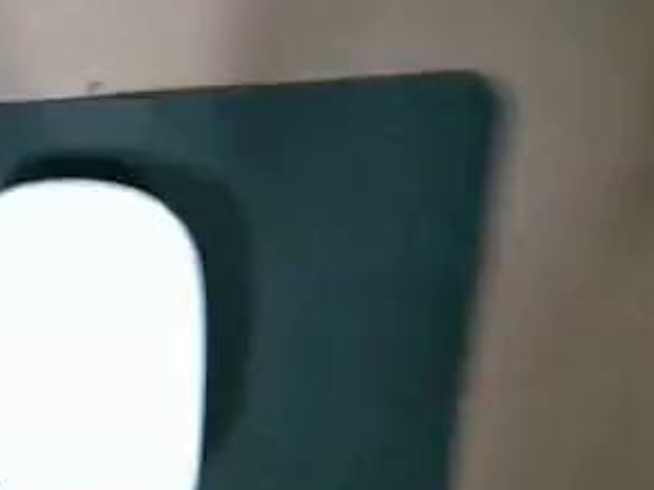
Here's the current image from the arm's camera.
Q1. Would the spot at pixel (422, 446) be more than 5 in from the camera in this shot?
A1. Yes.

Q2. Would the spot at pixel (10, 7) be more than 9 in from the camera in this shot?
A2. No.

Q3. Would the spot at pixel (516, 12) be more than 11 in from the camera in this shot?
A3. No.

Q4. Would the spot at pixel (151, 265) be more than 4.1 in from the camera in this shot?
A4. Yes.

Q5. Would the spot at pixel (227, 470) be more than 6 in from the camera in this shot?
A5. Yes.

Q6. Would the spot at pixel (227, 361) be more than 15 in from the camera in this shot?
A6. No.

